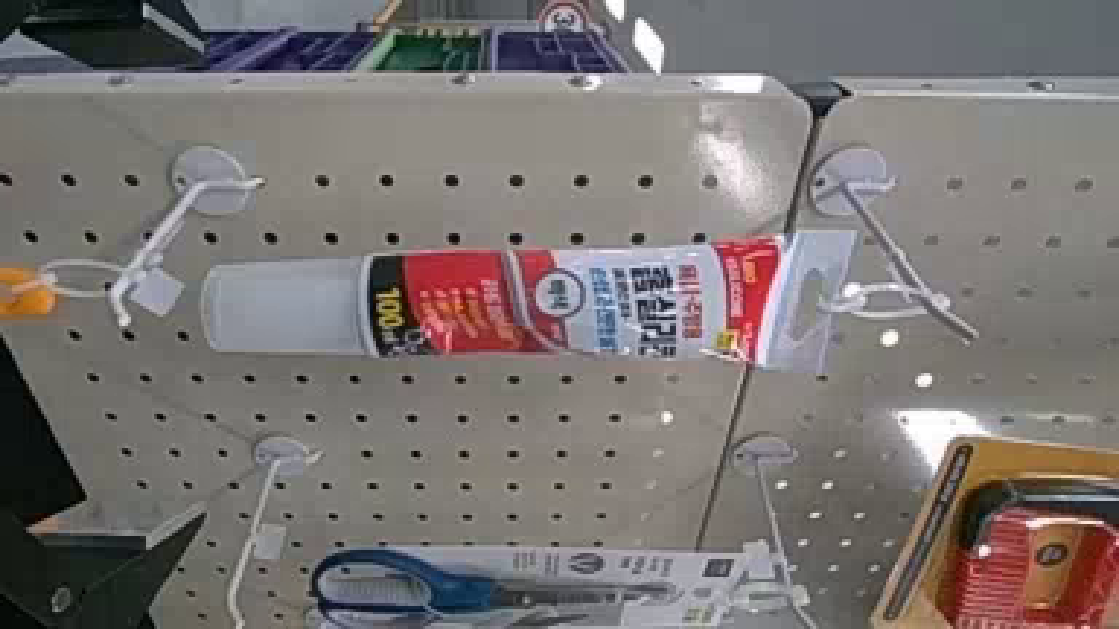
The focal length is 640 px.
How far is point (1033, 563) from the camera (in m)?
0.307
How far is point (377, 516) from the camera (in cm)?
40.8
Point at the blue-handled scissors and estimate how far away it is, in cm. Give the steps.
Pixel: (412, 592)
Opposite edges: (313, 586), (668, 586)
Apparent size = 668 - 313 = 355 px
Real size ≈ 17.0 cm
Depth = focal length · real size / apparent size = 640 · 17.0 / 355 = 30.6 cm
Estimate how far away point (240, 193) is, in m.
0.283
